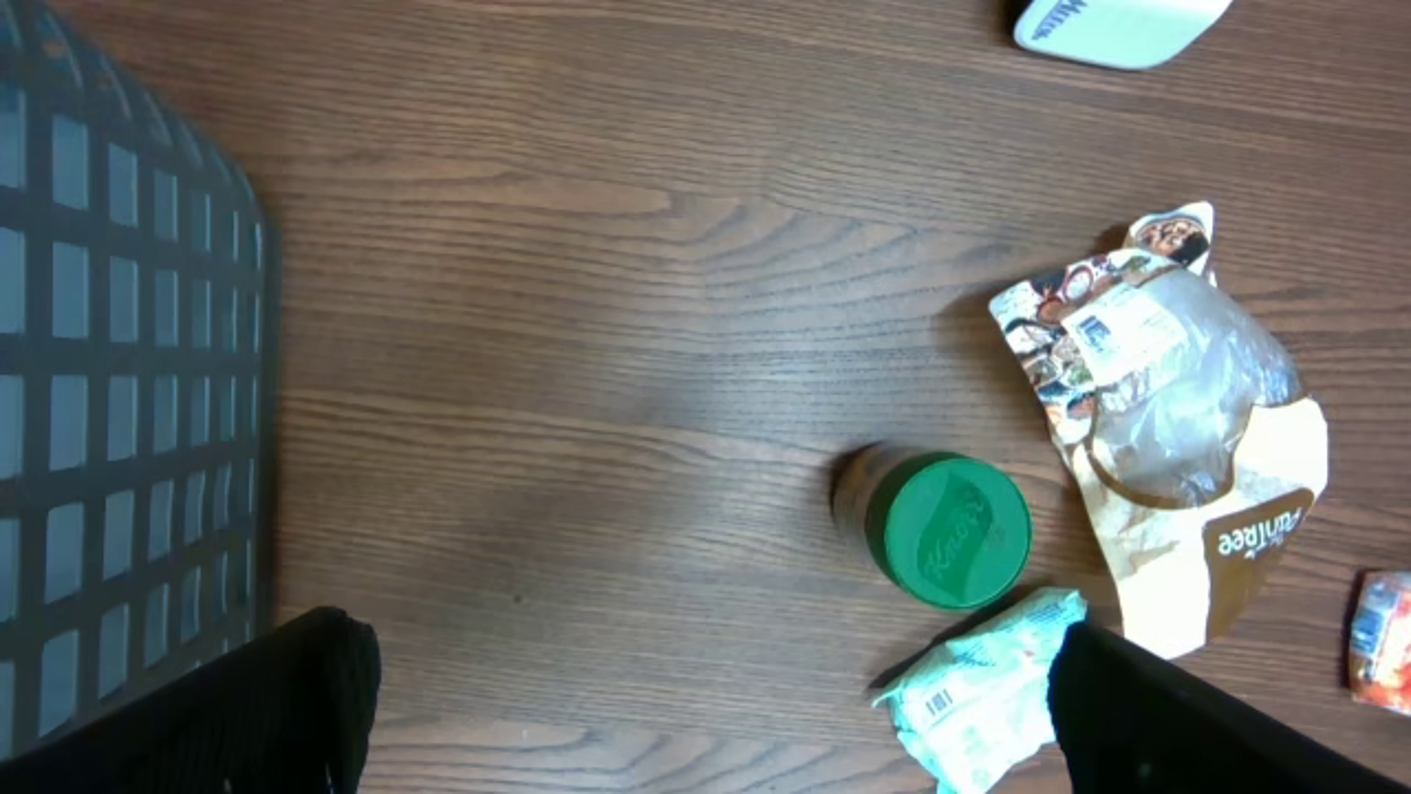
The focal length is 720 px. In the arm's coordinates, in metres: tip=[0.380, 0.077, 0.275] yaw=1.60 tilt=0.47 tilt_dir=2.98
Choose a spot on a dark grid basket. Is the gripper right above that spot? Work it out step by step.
Dark grid basket: at (139, 252)
Spot straight below the gripper: (655, 465)
Error right in the image ≈ -0.165 m
Error up in the image ≈ 0.078 m
Image right, in the arm's axes = (cos(yaw), sin(yaw)) = (cos(1.60), sin(1.60)) = (-0.029, 1.000)
Image up, in the arm's axes = (-sin(yaw), cos(yaw)) = (-1.000, -0.029)
Move = error right × image right + error up × image up = -0.165 × (-0.029, 1.000) + 0.078 × (-1.000, -0.029) = (-0.073, -0.167) m
Target = tip + move = (0.380, 0.077) + (-0.073, -0.167) = (0.307, -0.090) m
Distance to move = √((-0.073)² + (-0.167)²) = 0.182 m
Lined up (within 0.02 m)? 0.182 ≥ 0.02, so no
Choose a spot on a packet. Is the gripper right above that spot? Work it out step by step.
Packet: at (1187, 428)
Spot straight below the gripper: (655, 465)
Error right in the image ≈ 0.266 m
Error up in the image ≈ 0.021 m
Image right, in the arm's axes = (cos(yaw), sin(yaw)) = (cos(1.60), sin(1.60)) = (-0.029, 1.000)
Image up, in the arm's axes = (-sin(yaw), cos(yaw)) = (-1.000, -0.029)
Move = error right × image right + error up × image up = 0.266 × (-0.029, 1.000) + 0.021 × (-1.000, -0.029) = (-0.029, 0.265) m
Target = tip + move = (0.380, 0.077) + (-0.029, 0.265) = (0.351, 0.342) m
Distance to move = √((-0.029)² + 0.265²) = 0.267 m
Lined up (within 0.02 m)? 0.267 ≥ 0.02, so no
